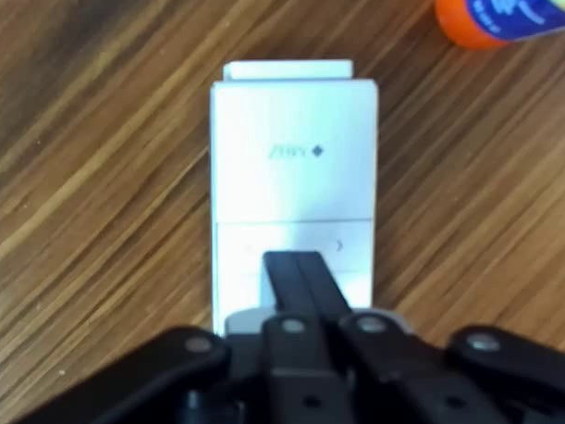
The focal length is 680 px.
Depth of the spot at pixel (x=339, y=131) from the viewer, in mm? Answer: It's about 179 mm away.
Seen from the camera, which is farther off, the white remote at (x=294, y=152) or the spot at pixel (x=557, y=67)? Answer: The spot at pixel (x=557, y=67), by depth.
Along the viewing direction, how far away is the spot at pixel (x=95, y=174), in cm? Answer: Depth: 18.5 cm.
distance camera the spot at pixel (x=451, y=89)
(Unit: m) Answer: 0.205 m.
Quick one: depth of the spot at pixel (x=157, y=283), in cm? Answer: 19.2 cm or so.
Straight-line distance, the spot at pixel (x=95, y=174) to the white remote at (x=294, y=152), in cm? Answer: 5.6 cm
